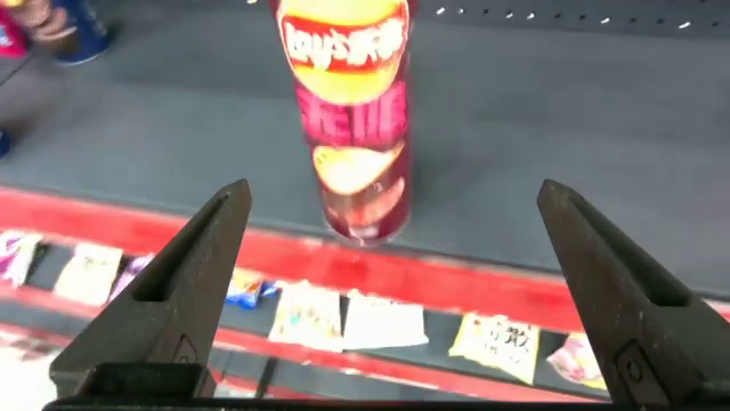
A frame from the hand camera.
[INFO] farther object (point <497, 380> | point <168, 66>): point <497, 380>
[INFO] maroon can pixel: <354, 126>
